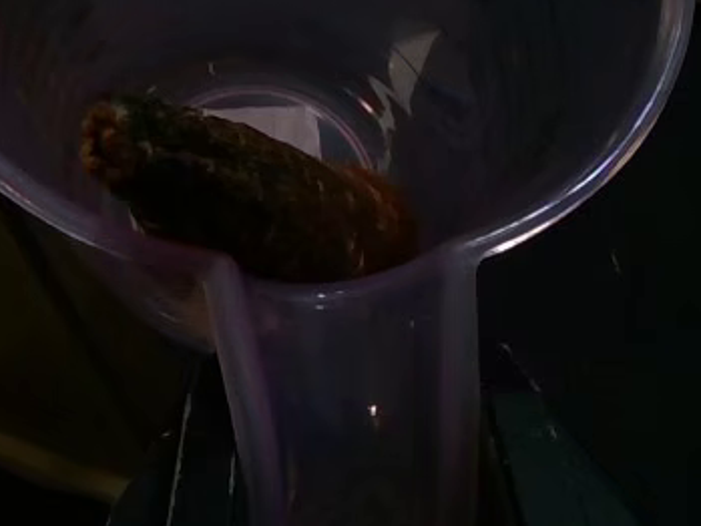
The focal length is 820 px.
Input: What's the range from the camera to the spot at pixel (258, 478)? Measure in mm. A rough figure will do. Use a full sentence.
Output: From the viewpoint of this photo, the spot at pixel (258, 478) is 71 mm away.
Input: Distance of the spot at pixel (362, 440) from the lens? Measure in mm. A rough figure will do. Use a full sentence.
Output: Relative to the camera, the spot at pixel (362, 440) sits at a depth of 76 mm.
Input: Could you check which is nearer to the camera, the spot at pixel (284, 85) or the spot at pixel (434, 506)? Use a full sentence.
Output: The nearer to the camera, of the spot at pixel (284, 85) and the spot at pixel (434, 506), is the spot at pixel (434, 506).
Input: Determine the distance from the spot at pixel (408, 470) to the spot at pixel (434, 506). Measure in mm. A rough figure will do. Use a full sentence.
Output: The distance from the spot at pixel (408, 470) to the spot at pixel (434, 506) is 5 mm.
